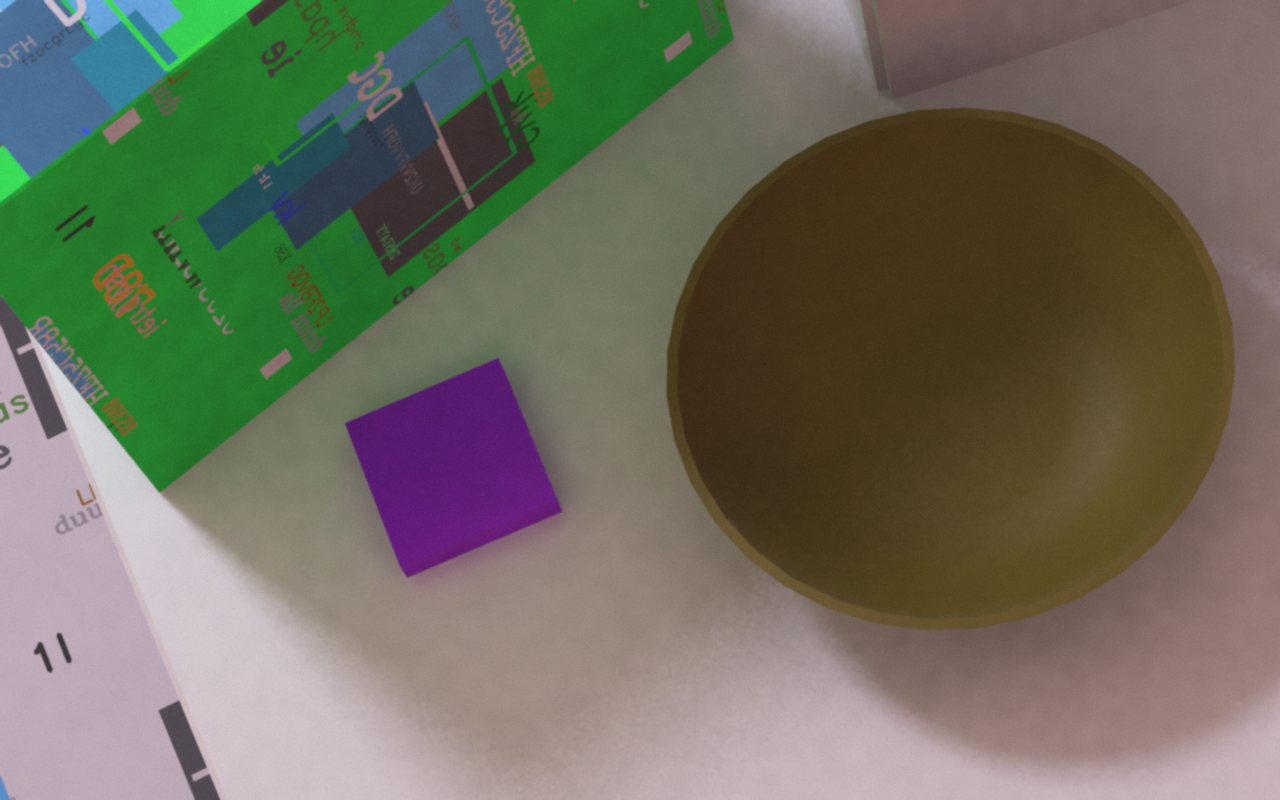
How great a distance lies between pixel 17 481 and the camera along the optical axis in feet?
6.142

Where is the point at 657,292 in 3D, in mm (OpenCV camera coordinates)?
(5, -31, 956)

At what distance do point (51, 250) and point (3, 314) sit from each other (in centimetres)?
110.7

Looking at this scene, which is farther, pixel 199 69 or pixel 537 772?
pixel 537 772

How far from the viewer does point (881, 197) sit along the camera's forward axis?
0.932 metres

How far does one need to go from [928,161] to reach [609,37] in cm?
9.6

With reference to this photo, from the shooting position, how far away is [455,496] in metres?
0.931

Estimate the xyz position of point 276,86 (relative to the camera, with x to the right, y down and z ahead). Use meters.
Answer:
(-0.092, -0.079, 0.842)

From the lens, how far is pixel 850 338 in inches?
36.86

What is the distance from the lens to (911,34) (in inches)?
36.88

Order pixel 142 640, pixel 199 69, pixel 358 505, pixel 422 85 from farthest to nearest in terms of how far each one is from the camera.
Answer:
pixel 142 640
pixel 358 505
pixel 422 85
pixel 199 69

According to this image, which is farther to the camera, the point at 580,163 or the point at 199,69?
the point at 580,163

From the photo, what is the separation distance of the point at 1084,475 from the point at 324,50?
0.781 feet

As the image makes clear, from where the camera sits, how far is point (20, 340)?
1.906 meters

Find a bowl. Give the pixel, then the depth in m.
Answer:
(950, 368), 0.929 m

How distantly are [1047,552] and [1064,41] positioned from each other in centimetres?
16.1

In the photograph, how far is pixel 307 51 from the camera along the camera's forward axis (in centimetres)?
84.0

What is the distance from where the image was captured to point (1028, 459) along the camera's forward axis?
0.915 metres
